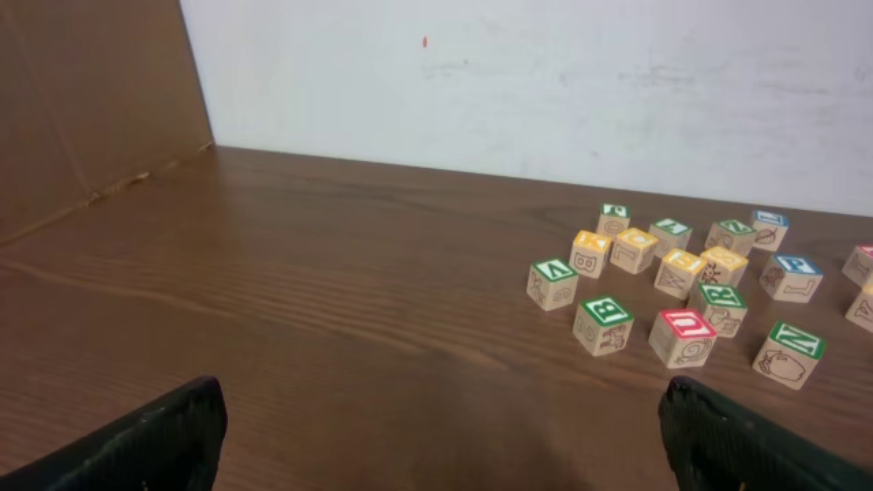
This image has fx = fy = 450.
The depth of the wooden cube located at x=684, y=336 is 30.7 cm.
Lining my fingers up with the wooden cube located at x=684, y=336 takes a sideways move of 17.1 cm right.
The distance separating the block located at x=793, y=349 from the fingertips is 31.6 cm.
